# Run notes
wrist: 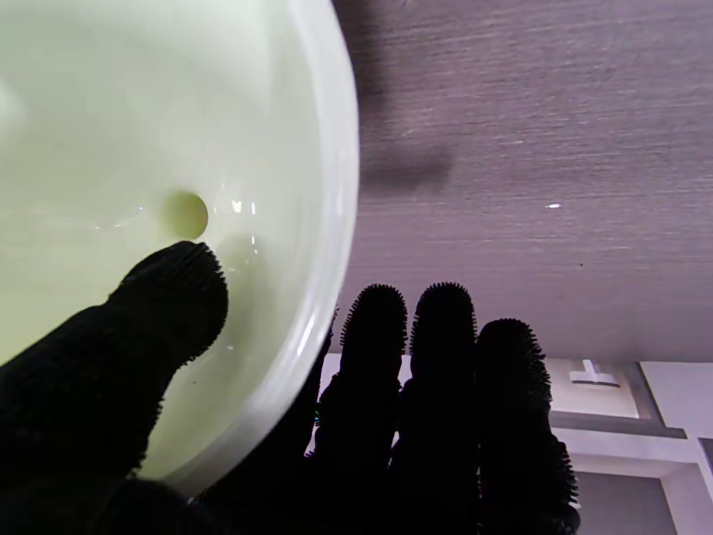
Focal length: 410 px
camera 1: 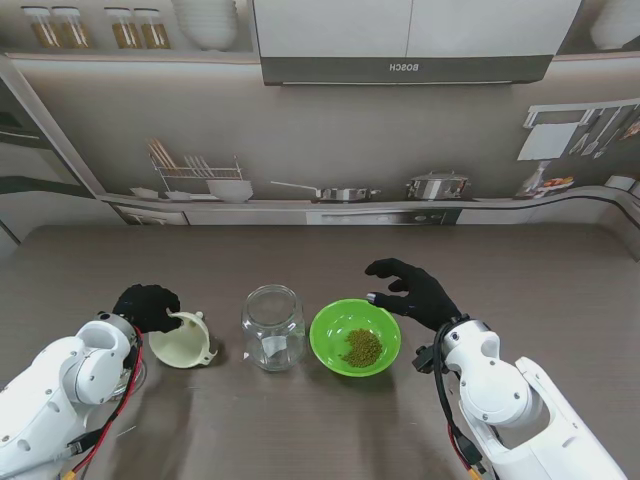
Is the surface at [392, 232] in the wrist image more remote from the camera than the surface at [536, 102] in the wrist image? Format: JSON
{"value": true}
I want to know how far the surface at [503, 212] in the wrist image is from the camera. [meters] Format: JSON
{"value_m": 0.166}
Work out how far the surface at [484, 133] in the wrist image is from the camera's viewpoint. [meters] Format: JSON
{"value_m": 0.125}
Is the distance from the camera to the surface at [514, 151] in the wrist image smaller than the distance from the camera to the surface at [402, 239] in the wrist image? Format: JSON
{"value": true}
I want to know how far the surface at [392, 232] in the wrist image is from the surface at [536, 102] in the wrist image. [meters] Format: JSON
{"value_m": 0.085}
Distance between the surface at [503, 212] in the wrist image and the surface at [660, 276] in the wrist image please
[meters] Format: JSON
{"value_m": 0.114}
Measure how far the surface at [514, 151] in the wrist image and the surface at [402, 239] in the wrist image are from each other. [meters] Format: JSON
{"value_m": 0.071}
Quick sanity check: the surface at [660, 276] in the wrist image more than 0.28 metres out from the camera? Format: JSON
{"value": false}
